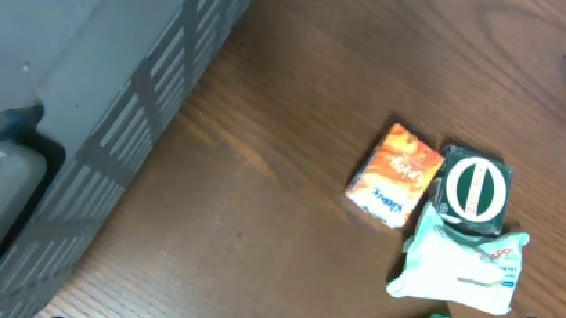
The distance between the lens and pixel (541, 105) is 437 mm.
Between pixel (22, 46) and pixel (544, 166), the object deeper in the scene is pixel (544, 166).
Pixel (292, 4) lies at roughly 416 mm from the camera.
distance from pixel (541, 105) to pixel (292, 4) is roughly 260 mm
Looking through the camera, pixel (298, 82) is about 403 mm away.
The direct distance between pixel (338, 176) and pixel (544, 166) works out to 206 mm.
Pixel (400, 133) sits 380 mm from the camera.
